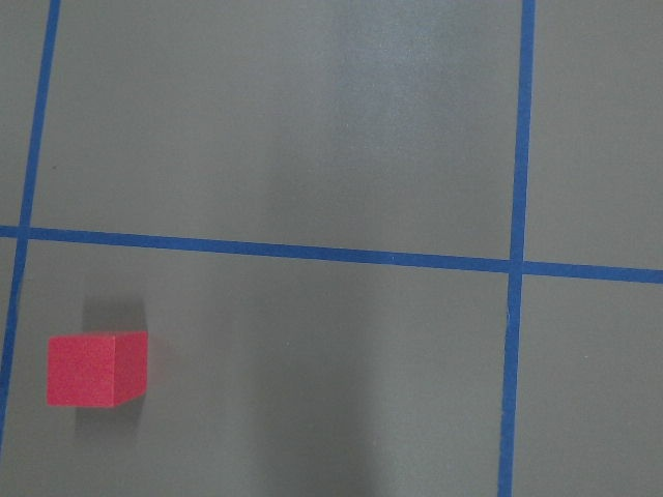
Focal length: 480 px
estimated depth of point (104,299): 39.3 centimetres.
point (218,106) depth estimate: 39.7 centimetres.
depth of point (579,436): 35.3 centimetres.
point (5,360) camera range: 39.6 centimetres.
